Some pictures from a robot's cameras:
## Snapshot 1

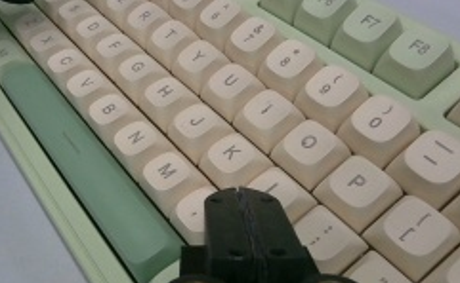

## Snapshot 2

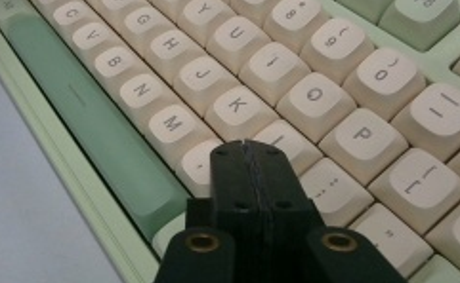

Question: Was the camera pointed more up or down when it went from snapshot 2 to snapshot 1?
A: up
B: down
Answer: A

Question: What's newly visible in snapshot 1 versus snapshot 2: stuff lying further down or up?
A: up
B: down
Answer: A

